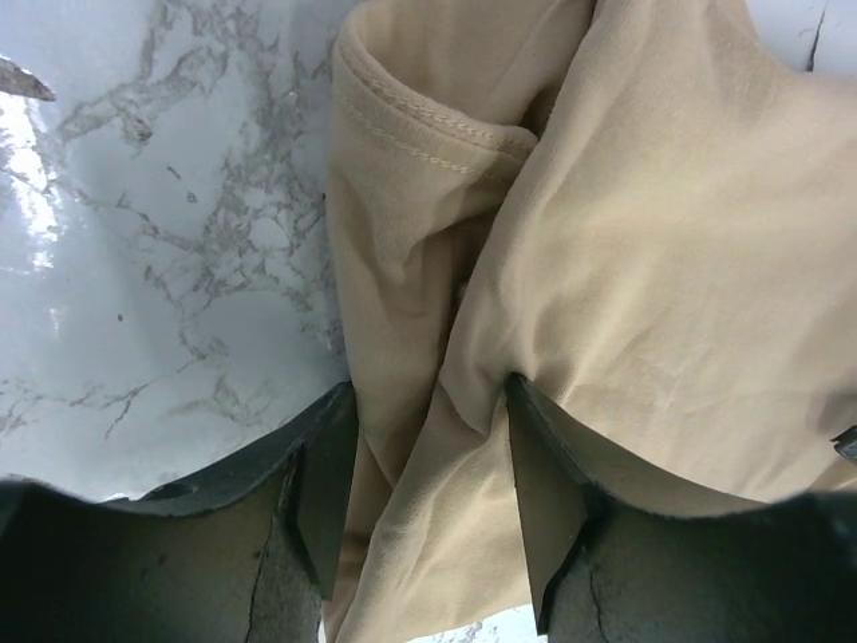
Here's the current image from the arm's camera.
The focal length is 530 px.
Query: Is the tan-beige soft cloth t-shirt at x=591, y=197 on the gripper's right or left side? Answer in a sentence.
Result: Horizontally, the tan-beige soft cloth t-shirt at x=591, y=197 is offset from the gripper to the right.
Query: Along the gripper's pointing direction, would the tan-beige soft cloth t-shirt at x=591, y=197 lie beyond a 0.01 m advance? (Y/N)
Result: Y
